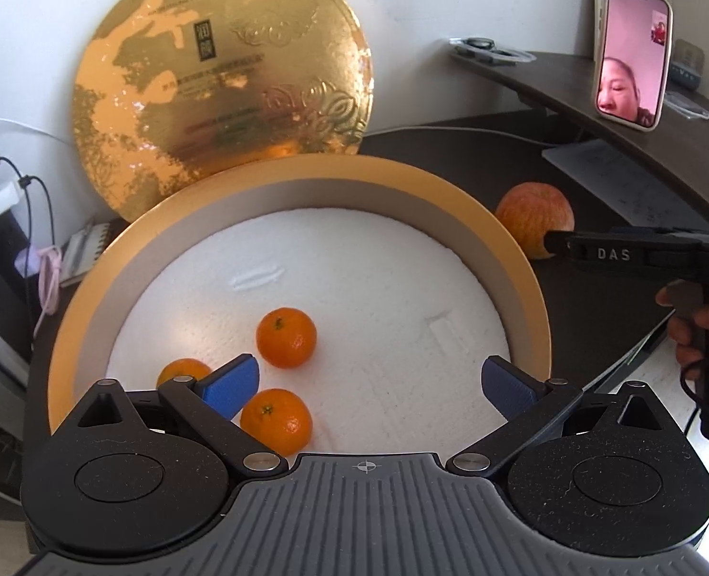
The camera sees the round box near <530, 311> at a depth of 8 inches.
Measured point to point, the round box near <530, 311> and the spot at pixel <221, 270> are 11 inches apart.
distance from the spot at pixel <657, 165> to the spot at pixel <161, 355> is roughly 19 inches
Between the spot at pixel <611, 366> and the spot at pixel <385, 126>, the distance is 18 inches.
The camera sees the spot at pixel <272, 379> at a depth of 10 inches.
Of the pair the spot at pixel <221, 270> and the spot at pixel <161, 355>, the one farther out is the spot at pixel <221, 270>.
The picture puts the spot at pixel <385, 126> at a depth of 21 inches.
